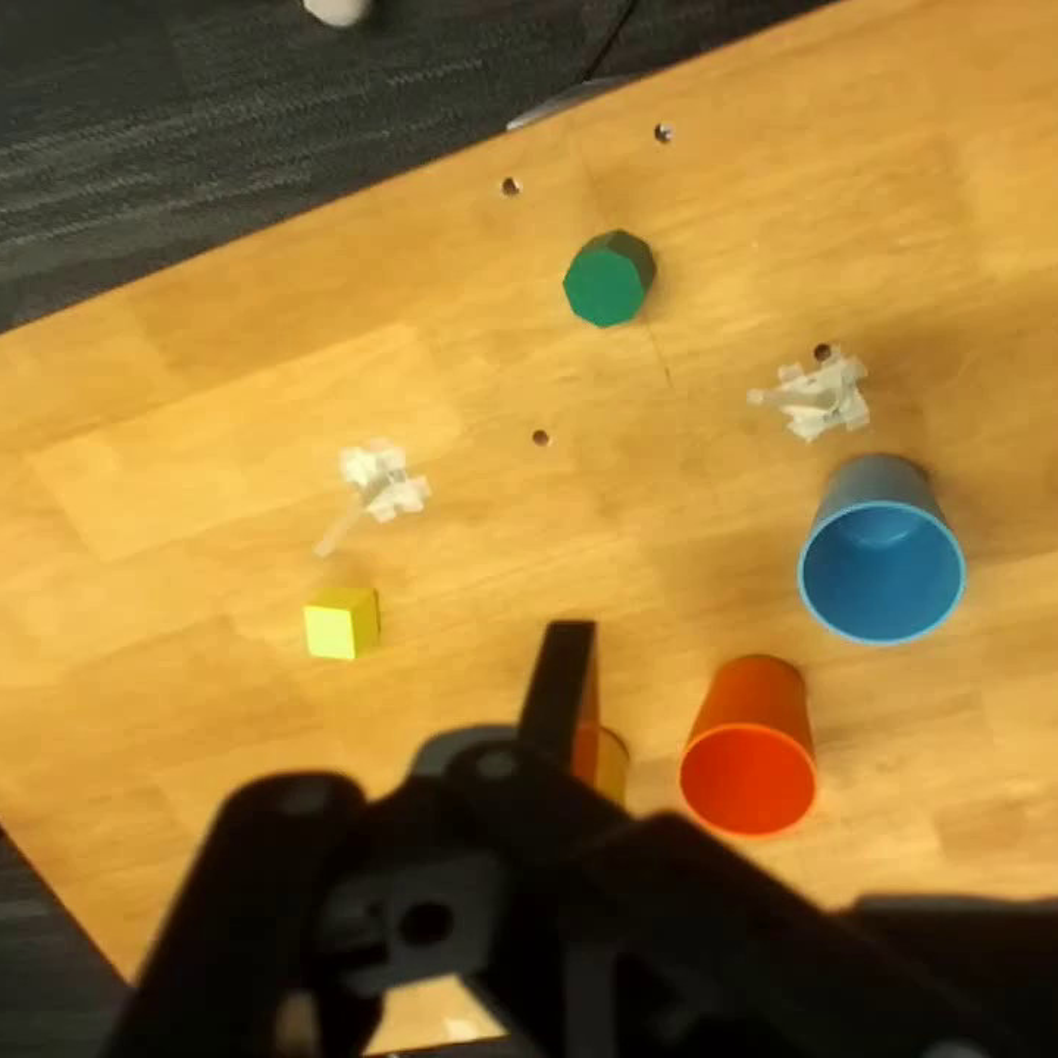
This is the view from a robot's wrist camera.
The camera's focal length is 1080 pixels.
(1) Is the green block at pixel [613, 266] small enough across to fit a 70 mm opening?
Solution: Yes
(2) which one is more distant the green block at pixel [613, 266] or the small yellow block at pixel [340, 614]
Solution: The small yellow block
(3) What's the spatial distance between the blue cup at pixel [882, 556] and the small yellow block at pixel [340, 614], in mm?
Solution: 312 mm
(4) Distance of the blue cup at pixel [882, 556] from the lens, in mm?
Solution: 576 mm
